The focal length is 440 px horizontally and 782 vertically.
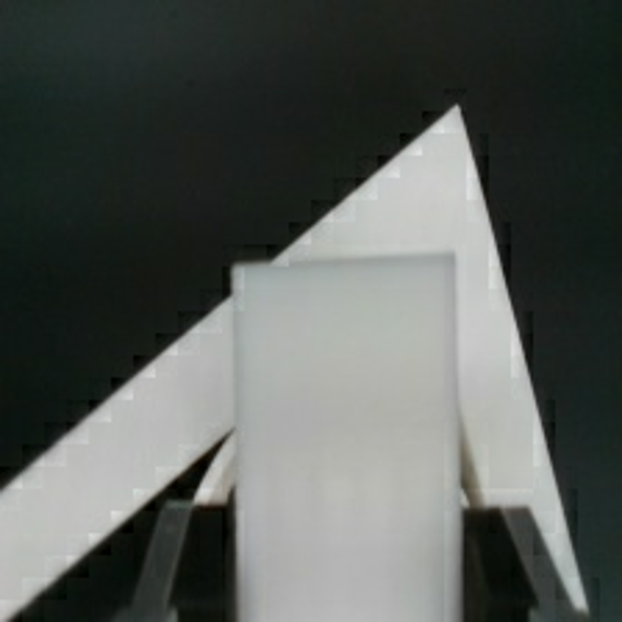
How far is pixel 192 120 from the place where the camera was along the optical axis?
0.157m

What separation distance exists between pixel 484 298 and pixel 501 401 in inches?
0.69

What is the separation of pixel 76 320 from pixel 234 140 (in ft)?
0.226

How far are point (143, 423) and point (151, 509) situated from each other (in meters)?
0.015

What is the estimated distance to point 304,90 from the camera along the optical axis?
155mm

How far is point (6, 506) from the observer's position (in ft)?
0.434

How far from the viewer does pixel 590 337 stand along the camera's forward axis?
6.14 inches

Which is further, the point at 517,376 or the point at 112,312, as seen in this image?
the point at 112,312

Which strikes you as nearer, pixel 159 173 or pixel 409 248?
pixel 409 248

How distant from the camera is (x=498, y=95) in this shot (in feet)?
0.503

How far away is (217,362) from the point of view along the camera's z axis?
0.129 meters

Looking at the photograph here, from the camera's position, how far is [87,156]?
0.519ft

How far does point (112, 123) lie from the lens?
0.517 feet

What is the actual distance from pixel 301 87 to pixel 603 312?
0.116 metres

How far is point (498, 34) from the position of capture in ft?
0.501

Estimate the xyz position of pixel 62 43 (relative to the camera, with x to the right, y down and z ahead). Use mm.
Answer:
(-90, -53, 157)

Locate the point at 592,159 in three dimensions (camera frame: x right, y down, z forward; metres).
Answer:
(0.097, -0.029, 0.153)

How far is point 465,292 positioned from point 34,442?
155 millimetres

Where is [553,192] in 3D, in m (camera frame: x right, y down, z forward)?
(0.084, -0.022, 0.154)

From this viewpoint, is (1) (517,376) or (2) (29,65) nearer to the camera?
(1) (517,376)

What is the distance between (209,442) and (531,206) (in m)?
0.118
